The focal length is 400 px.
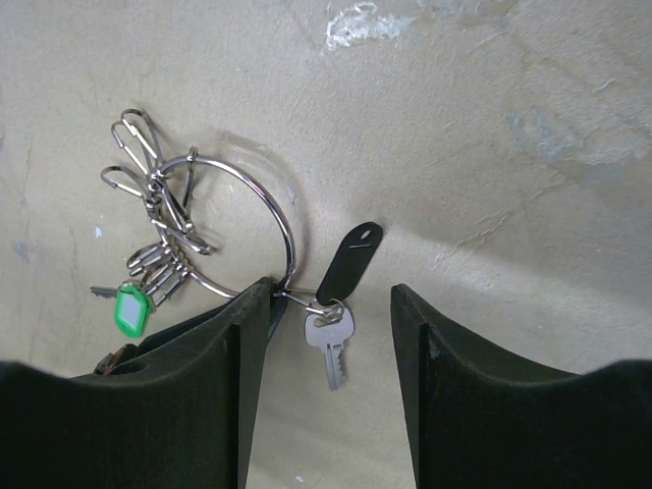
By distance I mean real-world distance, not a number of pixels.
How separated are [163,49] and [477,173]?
148mm

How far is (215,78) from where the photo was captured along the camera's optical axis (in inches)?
6.91

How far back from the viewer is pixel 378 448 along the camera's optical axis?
0.24 metres

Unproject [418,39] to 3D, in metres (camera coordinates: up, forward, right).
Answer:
(0.076, 0.142, 0.031)

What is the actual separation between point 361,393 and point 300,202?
113 millimetres

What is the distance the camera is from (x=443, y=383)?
3.14 inches

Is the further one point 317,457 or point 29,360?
point 29,360

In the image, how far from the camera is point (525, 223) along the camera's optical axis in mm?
156

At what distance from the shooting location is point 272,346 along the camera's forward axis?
0.23 meters

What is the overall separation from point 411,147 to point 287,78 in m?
0.06

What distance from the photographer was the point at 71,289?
0.28 m

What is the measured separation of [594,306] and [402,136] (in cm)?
10.3

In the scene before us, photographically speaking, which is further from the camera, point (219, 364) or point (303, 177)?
point (303, 177)

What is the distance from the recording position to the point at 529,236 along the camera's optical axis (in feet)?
0.52

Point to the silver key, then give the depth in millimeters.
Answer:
(328, 344), 213 millimeters

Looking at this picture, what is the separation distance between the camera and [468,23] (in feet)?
0.44

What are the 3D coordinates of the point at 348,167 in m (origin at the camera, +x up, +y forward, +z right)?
(0.035, 0.171, 0.007)

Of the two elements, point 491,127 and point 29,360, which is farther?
point 29,360
